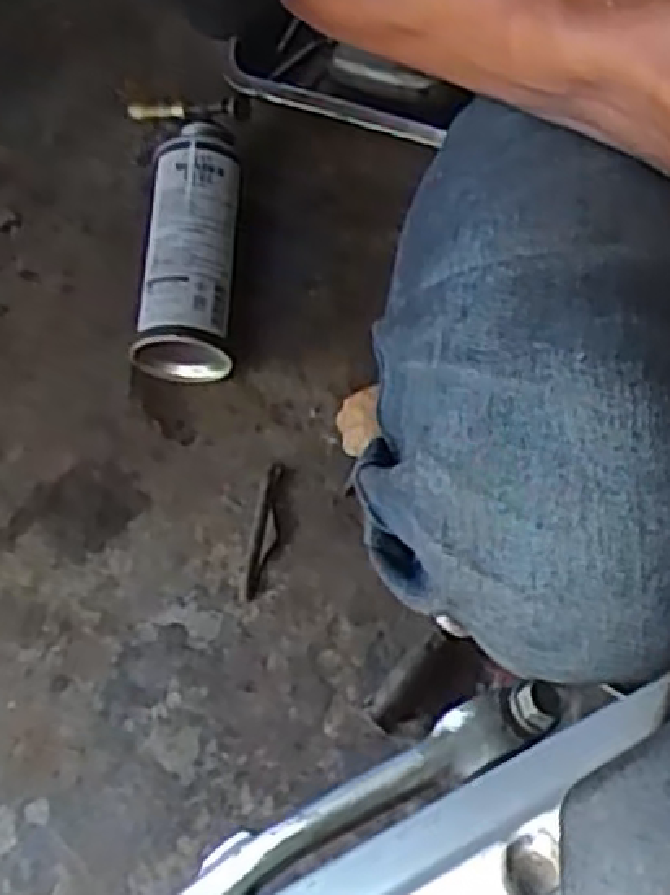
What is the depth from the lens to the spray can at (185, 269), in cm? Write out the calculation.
Edges: (190, 121), (180, 382)
Real span across the view ≈ 18.3 cm
Span in the image = sqrt((190 - 180)^2 + (382 - 121)^2) = 261 px
Focal length ≈ 1090 px
Distance = focal length * real span / span in the image = 1090 * 18.3 / 261 = 76.4 cm
